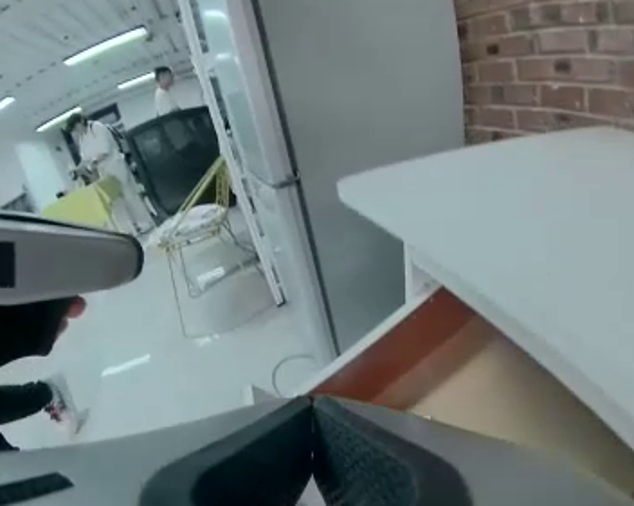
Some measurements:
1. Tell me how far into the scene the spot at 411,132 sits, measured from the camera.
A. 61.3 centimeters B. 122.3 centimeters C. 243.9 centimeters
A
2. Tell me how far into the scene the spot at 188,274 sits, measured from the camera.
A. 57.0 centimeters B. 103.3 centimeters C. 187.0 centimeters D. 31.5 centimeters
C
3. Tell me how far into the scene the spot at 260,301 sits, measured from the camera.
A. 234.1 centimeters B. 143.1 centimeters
B
